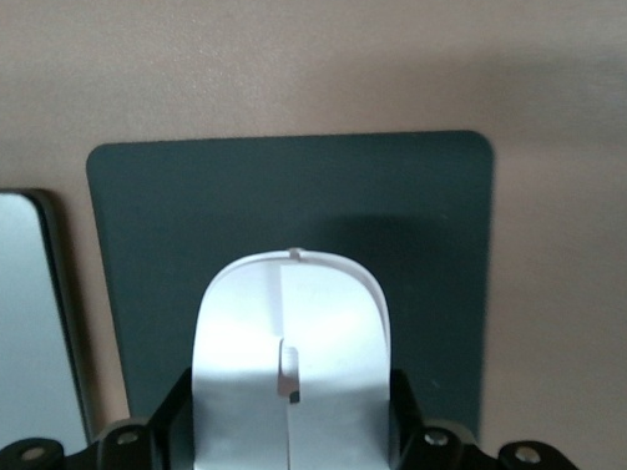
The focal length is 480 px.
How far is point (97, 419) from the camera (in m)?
0.23
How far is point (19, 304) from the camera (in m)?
0.21
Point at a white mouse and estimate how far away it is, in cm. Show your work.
Location: (291, 348)
Endpoints: (192, 384), (388, 384)
Size in the image = 388 - 192 = 196 px
True size ~ 5.5 cm
Depth = focal length * true size / size in the image = 480 * 5.5 / 196 = 13.5 cm
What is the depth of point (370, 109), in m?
0.18
